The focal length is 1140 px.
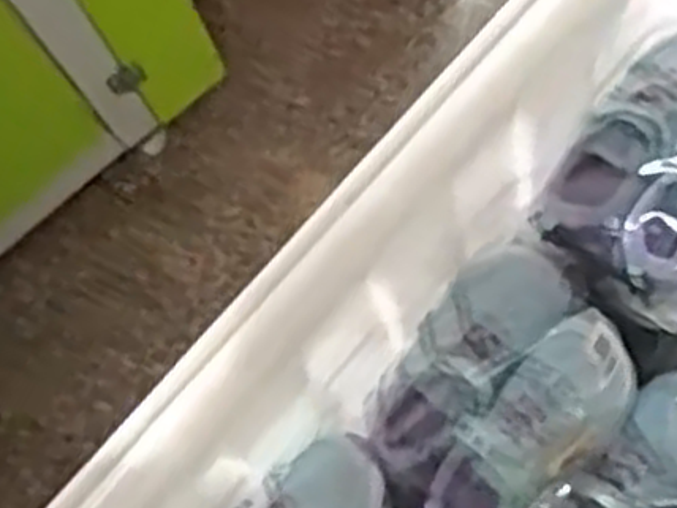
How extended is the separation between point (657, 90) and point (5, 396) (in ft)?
2.846

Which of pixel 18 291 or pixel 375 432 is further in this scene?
pixel 18 291

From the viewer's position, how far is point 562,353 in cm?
75.2

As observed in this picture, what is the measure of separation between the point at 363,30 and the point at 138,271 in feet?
1.327

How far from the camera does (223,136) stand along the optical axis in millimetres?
1425

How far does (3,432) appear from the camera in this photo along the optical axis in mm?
1334

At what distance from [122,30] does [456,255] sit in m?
0.538

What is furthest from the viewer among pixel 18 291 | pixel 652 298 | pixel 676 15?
pixel 18 291

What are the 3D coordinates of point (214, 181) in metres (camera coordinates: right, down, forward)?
(-0.147, -0.085, 1.409)

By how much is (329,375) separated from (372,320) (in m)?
0.055

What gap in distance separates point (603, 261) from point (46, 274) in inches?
32.04

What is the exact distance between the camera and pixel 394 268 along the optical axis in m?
0.734

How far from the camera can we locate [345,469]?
77.4 centimetres

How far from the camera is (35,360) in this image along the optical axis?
1367 mm

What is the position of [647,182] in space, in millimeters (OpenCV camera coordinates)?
(210, -49, 766)

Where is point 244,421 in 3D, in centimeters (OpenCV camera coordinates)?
(-5.8, 10.4, 70.6)

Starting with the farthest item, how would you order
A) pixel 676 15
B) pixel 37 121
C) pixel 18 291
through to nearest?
pixel 18 291 → pixel 37 121 → pixel 676 15

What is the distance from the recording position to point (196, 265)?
1.382 metres

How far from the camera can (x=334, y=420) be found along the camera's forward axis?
0.826m

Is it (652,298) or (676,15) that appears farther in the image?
(676,15)

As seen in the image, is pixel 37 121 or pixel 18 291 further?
pixel 18 291

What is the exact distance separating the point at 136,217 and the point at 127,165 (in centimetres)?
6.9

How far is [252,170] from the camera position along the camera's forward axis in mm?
1404
